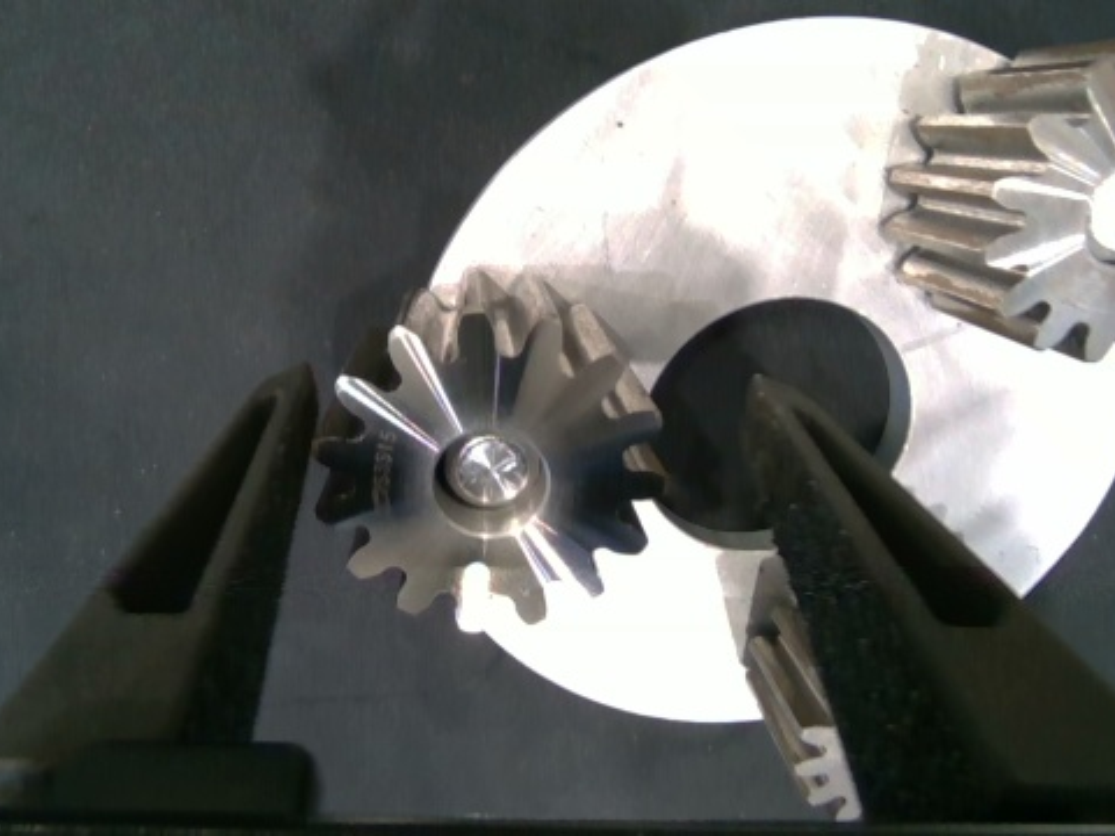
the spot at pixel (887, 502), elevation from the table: 5.2cm
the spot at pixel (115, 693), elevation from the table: 7.9cm
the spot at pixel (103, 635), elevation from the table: 7.2cm
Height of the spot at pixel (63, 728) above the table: 8.2cm
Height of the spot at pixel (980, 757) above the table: 8.6cm
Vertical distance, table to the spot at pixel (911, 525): 5.6cm
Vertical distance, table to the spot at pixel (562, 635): 0.0cm
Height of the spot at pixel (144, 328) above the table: 0.0cm
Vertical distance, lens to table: 13.5cm
